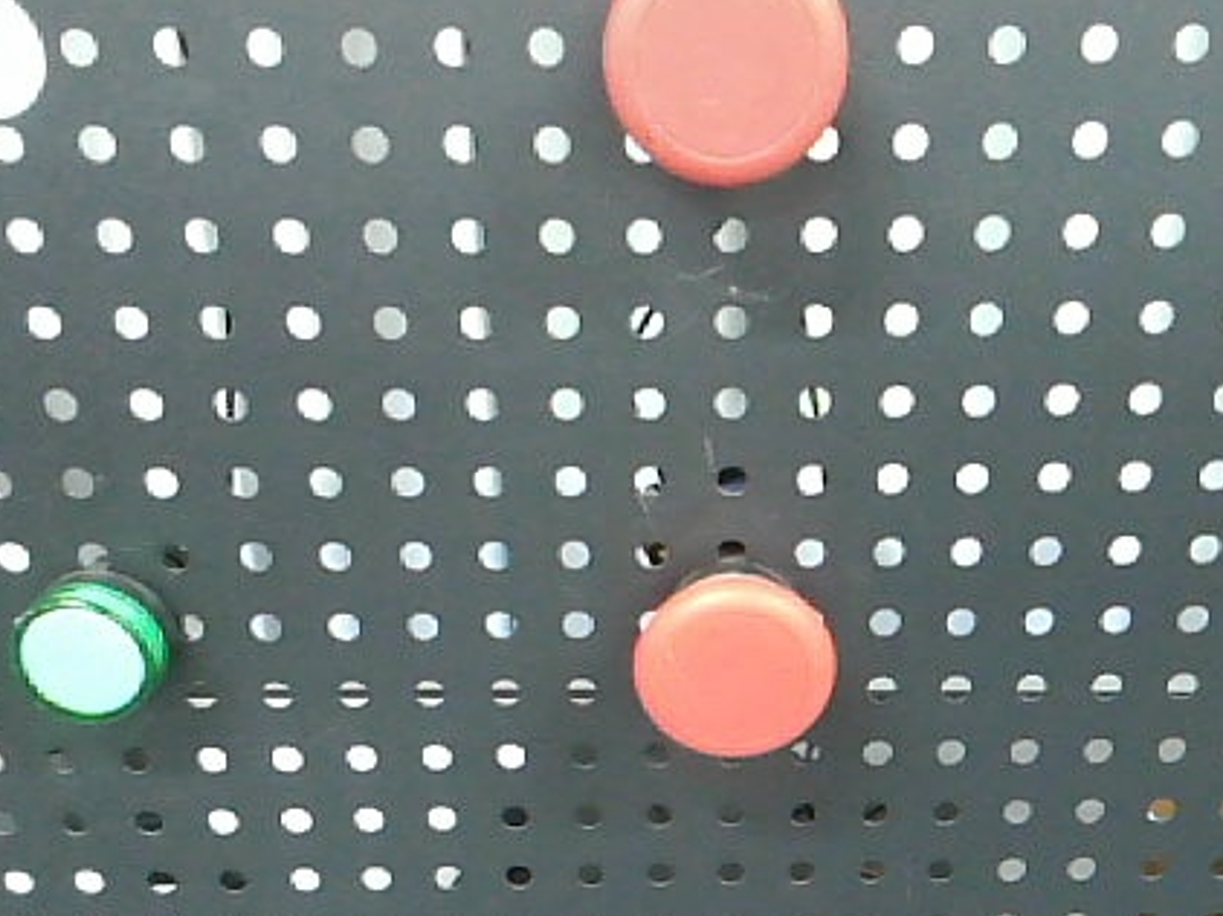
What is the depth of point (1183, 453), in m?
0.278
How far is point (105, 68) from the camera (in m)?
0.245
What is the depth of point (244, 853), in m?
0.317
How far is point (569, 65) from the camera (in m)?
0.246
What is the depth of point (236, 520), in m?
0.280
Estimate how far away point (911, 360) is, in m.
0.269
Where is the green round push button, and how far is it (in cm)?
(88, 647), 28.0 cm
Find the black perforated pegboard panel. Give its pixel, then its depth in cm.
(427, 688), 29.8 cm
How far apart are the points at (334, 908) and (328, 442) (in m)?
0.111
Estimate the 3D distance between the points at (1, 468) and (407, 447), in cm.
7.9
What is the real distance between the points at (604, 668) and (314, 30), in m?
0.131
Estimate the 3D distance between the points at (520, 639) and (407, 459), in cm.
4.4
